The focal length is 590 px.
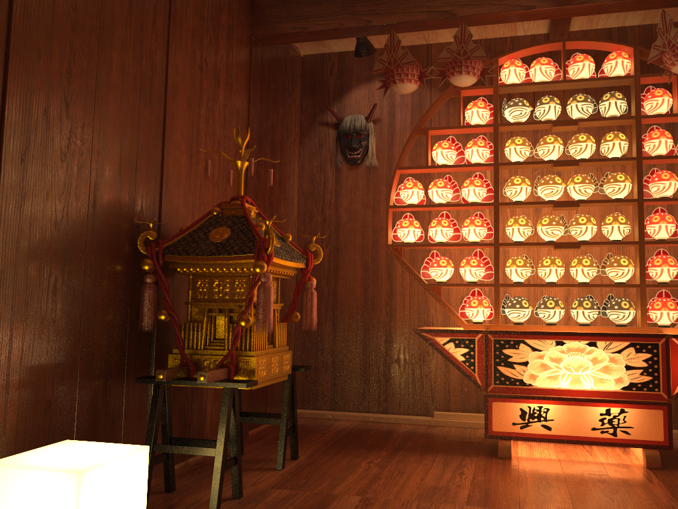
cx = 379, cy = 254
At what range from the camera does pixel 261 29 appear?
3392 mm

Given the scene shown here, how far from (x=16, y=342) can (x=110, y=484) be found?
1.88 feet

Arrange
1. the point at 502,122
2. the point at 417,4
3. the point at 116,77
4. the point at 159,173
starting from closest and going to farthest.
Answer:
the point at 116,77 < the point at 159,173 < the point at 417,4 < the point at 502,122

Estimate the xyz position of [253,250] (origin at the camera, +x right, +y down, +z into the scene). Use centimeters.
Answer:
(-49, -1, 227)

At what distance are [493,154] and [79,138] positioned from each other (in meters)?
2.04

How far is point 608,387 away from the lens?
2.86 m

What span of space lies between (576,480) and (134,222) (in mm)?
2135

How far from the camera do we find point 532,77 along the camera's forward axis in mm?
3249

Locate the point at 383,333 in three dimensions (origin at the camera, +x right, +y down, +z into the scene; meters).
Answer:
(0.02, 0.52, 3.90)

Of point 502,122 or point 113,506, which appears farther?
point 502,122

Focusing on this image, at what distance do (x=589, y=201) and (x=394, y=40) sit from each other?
133cm

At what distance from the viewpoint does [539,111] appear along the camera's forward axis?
10.5ft

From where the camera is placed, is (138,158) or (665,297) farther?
(665,297)

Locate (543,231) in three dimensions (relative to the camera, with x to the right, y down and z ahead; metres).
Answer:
(0.87, -0.12, 3.12)

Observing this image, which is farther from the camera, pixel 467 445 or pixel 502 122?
pixel 502 122

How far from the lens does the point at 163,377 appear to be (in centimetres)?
213

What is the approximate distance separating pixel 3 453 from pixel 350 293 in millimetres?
2442

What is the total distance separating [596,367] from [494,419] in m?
0.56

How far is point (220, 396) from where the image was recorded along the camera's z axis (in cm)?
301

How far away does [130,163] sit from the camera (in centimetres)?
233

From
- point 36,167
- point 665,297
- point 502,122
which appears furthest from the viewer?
point 502,122

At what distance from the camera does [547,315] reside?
121 inches

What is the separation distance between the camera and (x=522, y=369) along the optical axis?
2.95 metres
